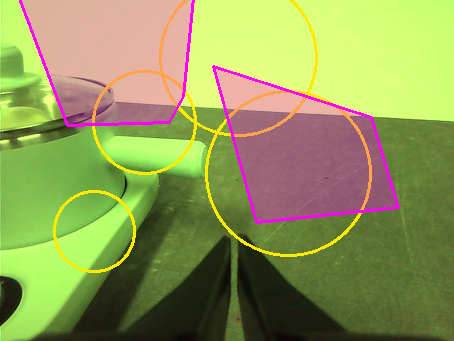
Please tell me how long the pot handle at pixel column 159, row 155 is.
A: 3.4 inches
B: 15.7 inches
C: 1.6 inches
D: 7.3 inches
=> A
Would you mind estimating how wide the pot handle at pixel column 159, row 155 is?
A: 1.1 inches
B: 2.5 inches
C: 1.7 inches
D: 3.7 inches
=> A
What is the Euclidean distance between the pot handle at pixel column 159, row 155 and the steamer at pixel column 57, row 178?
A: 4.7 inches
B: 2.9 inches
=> B
